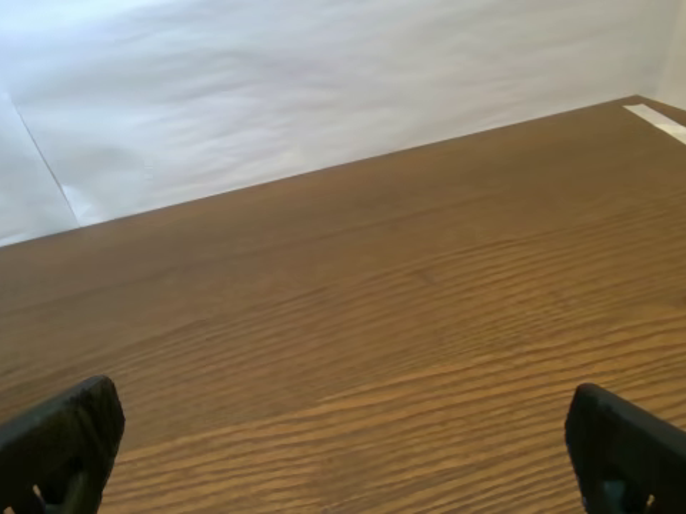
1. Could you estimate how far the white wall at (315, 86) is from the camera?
That's 22.3 in.
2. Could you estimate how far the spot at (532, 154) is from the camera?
That's 21.8 in.
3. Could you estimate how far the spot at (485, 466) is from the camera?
That's 10.1 in.
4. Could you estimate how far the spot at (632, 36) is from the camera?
That's 24.2 in.
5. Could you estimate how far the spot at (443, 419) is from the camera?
That's 11.2 in.
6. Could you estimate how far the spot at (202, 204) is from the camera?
That's 23.1 in.
